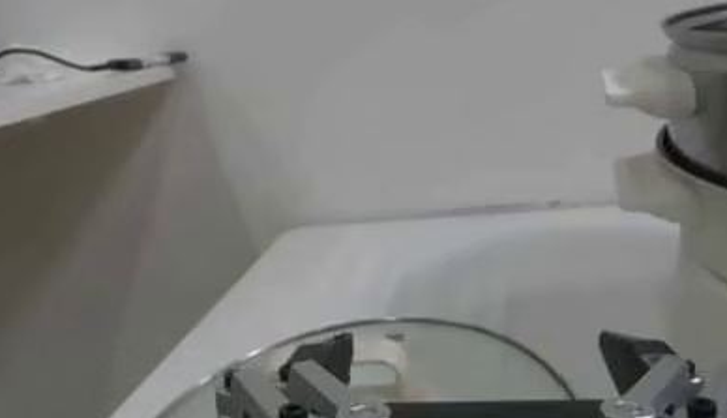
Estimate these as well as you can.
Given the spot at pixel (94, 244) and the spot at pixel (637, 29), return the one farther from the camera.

The spot at pixel (94, 244).

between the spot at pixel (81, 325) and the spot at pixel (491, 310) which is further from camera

The spot at pixel (81, 325).

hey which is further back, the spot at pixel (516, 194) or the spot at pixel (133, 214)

The spot at pixel (133, 214).

